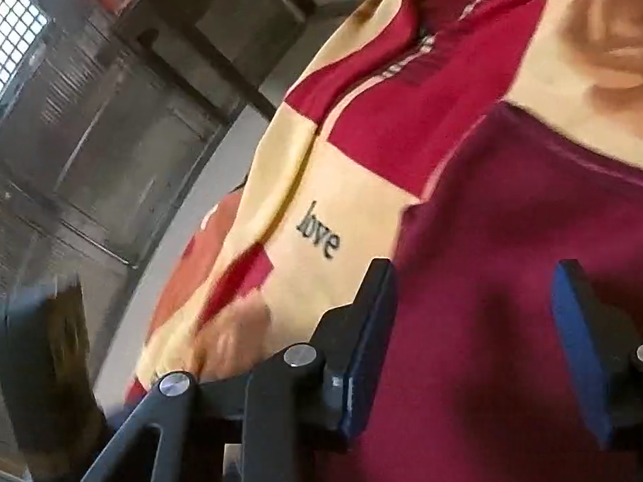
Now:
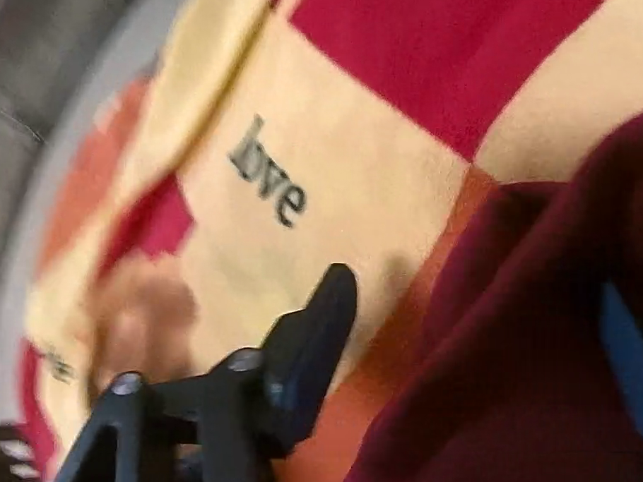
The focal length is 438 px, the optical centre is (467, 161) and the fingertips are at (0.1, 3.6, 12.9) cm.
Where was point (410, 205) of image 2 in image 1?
[394, 230]
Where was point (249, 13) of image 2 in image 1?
[303, 138]
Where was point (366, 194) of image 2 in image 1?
[372, 228]
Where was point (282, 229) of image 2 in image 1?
[327, 261]
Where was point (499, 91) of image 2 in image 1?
[438, 158]
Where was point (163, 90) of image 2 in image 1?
[251, 192]
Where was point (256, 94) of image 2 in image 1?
[311, 187]
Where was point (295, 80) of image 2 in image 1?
[333, 175]
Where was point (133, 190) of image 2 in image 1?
[231, 259]
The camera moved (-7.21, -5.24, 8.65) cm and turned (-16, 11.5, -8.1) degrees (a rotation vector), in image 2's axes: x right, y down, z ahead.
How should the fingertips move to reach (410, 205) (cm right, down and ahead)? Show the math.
Same point in image 1: (394, 230)
Lens distortion: small
Corrected for the turn = (394, 230) rotated by (16, -11.5, 8.1) degrees = (298, 89)
Disparity in y = 89 − 205 = -116 px
Pixels from centre = 89 − 161 = -72 px
Depth = (focal length × move down − pixels from centre × move ahead) / disparity = (438 × (-5.24) − (-72) × 8.65) / (-116) = (-2295.12 − (-622.8)) / (-116) = -1672.32 / (-116) = 14.4 cm
Right of the camera = (x − centre x) × depth / focal length = (410 − 467) × 14.4 / 438 = -1.9 cm
Down from the camera = (y − centre y) × depth / focal length = (205 − 161) × 14.4 / 438 = 1.4 cm
From the fingertips = (right, down, depth) − fingertips = (-1.9, 1.4, 14.4) − (0.1, 3.6, 12.9) = (-2.0, -2.2, 1.5) cm
Would closing now pinch that exact spot? no
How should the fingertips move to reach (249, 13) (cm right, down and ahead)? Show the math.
Same point in image 1: (303, 138)
Lens distortion: too large to triangulate
Estimated depth ≈ 19.8 cm
Right of the camera ≈ -11.3 cm
Down from the camera ≈ -7.7 cm
From the fingertips = (right, down, depth) − fingertips = (-11.3, -7.7, 19.8) − (0.1, 3.6, 12.9) = (-11.4, -11.3, 6.9) cm
Would closing now pinch that exact spot? no
